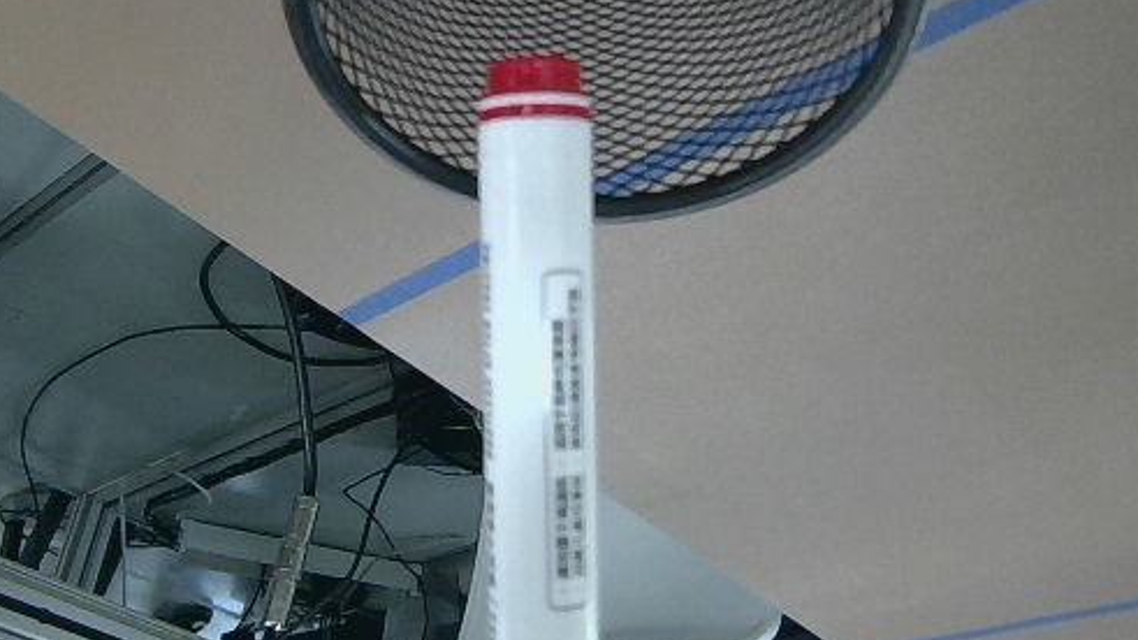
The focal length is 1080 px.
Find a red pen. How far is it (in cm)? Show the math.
Position in the image: (536, 432)
Edges: (484, 431), (593, 429)
Span in the image = sqrt((593 - 484)^2 + (431 - 429)^2) = 109 px
Real span ≈ 1.3 cm
Distance = focal length * real span / span in the image = 1080 * 1.3 / 109 = 12.9 cm
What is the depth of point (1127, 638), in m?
0.61
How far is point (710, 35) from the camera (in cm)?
18.9
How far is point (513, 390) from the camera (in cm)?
12.6
